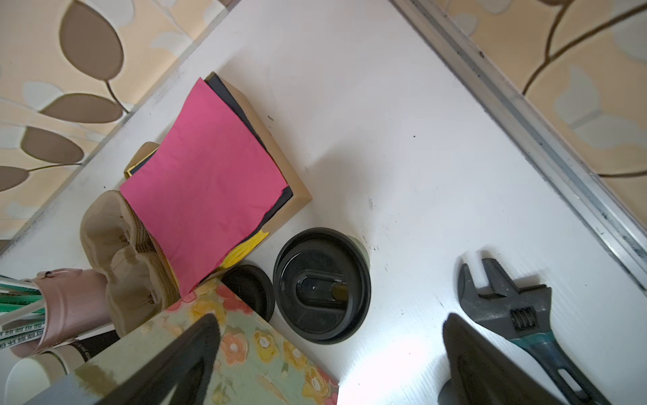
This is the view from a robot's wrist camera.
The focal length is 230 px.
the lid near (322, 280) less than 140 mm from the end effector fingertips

Yes

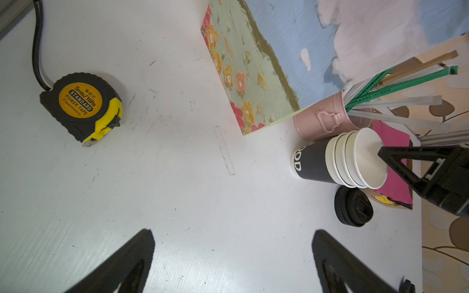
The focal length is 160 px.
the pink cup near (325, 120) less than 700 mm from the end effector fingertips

Yes

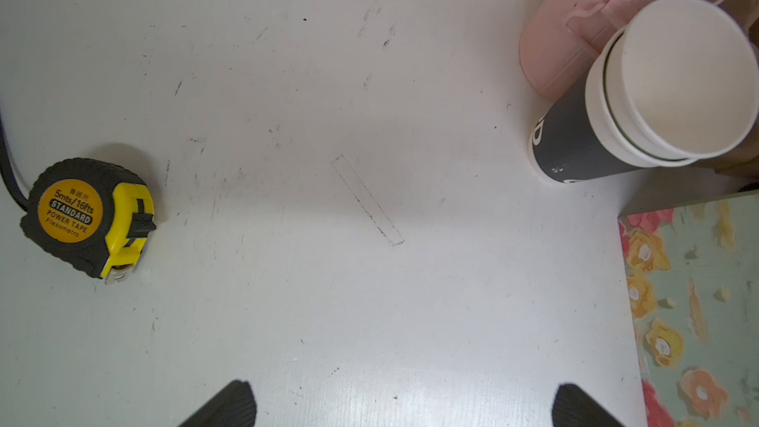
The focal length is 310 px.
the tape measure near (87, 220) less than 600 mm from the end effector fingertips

Yes

